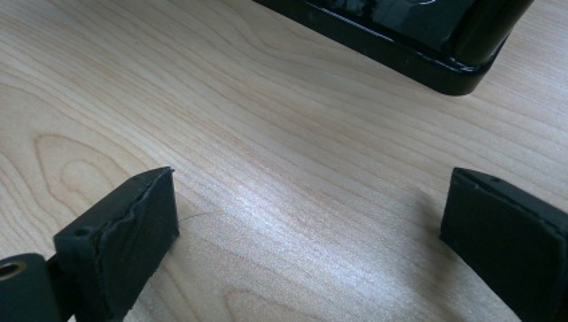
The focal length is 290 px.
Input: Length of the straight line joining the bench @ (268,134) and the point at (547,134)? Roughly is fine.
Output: Around 11 cm.
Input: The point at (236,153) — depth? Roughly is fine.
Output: Around 11 cm.
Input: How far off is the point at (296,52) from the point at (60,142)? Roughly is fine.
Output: Around 11 cm.
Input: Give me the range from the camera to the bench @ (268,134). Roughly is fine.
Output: Around 12 cm.
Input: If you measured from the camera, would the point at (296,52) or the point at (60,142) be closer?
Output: The point at (60,142).
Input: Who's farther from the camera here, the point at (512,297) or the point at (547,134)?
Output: The point at (547,134).
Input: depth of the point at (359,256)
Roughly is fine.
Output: Around 9 cm.
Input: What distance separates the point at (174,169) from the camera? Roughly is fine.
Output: Around 11 cm.
